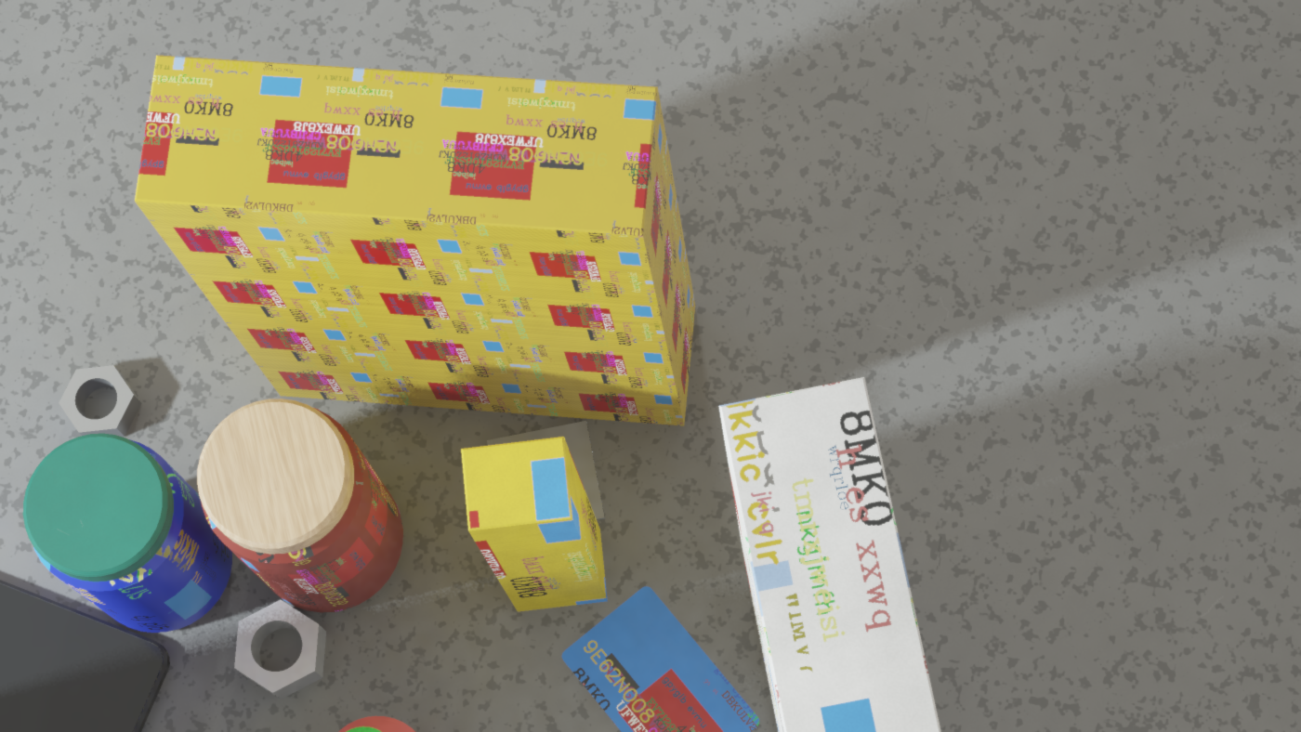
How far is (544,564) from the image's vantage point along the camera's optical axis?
1.230 m

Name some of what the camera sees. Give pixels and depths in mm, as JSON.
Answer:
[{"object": "box", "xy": [429, 234], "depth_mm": 1088}, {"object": "card", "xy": [655, 673], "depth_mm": 1314}]

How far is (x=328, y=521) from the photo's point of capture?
1.201 meters

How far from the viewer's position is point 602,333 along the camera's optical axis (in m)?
1.201

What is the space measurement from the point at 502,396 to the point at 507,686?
138mm

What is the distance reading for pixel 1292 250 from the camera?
1.351 meters

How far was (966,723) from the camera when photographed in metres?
1.299

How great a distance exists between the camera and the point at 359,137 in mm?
1082

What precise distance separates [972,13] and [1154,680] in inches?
13.62

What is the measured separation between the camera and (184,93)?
1.092m

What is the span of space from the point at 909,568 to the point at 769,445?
0.306 m

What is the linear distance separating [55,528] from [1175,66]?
1.931 feet

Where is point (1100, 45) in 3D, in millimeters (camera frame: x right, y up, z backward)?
(225, 160, -1385)

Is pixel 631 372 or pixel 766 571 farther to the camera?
pixel 631 372

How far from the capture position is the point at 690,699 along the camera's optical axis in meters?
1.310

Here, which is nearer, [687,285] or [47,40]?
[687,285]

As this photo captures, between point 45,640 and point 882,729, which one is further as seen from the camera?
point 45,640

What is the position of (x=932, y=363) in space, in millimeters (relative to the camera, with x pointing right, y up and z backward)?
(137, 1, -1347)
